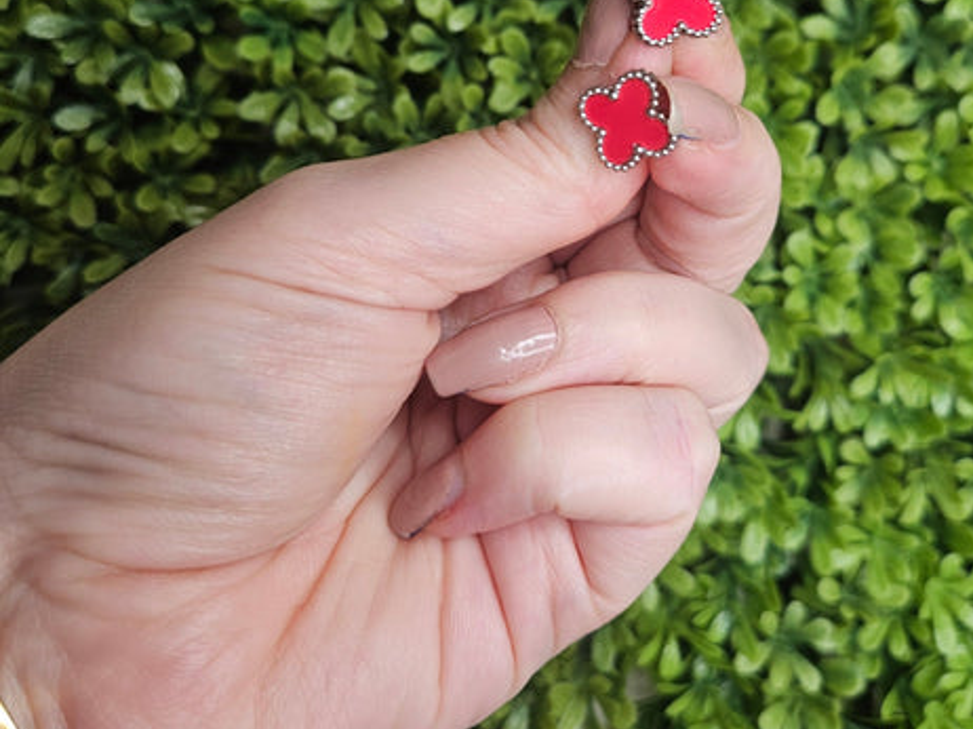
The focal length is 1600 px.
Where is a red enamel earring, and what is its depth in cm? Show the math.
Position in the image: (628, 119)
Opposite edges: (624, 169), (632, 70)
Size in the image = sqrt((632 - 624)**2 + (169 - 70)**2) = 99 px
True size ~ 1.1 cm
Distance from the camera = focal length * true size / size in the image = 1600 * 1.1 / 99 = 17.8 cm
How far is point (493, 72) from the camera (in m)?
0.240
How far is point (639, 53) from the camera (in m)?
0.190
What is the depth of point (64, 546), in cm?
18.5
